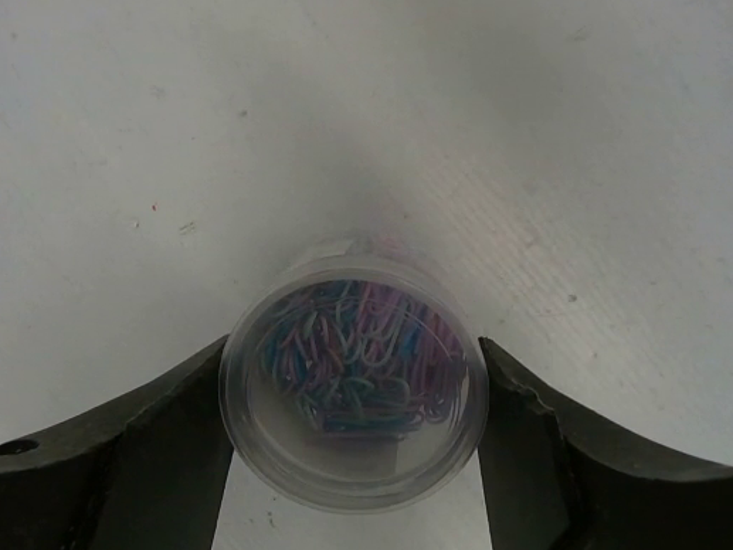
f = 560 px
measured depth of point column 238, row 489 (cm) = 20
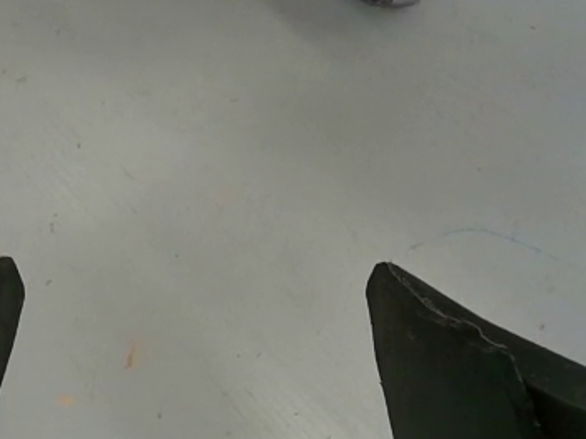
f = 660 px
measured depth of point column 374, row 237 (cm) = 38
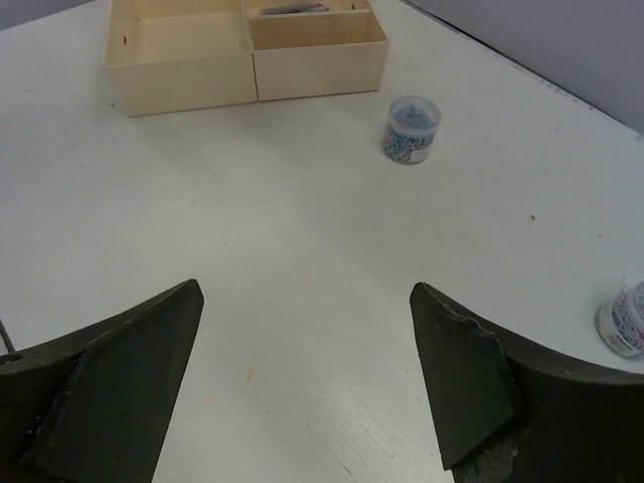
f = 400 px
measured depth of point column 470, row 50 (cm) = 60
